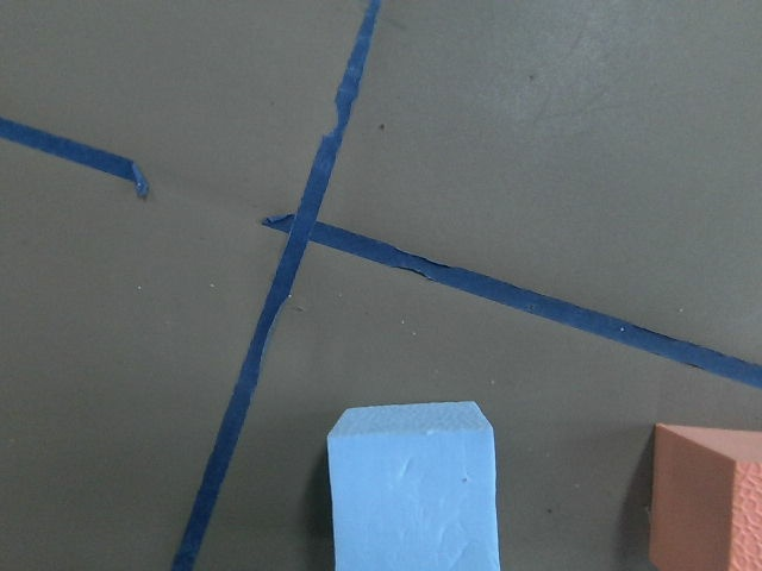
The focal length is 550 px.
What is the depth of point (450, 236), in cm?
25.3
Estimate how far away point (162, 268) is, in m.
0.260
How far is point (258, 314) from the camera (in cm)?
25.6
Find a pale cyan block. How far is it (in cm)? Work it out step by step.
Position in the image: (411, 464)
Opposite edges: (332, 492), (494, 485)
Span in the image = √((494 − 332)² + (492 − 485)²) = 162 px
True span ≈ 5.6 cm
Depth = focal length × true span / span in the image = 550 × 5.6 / 162 = 19.0 cm
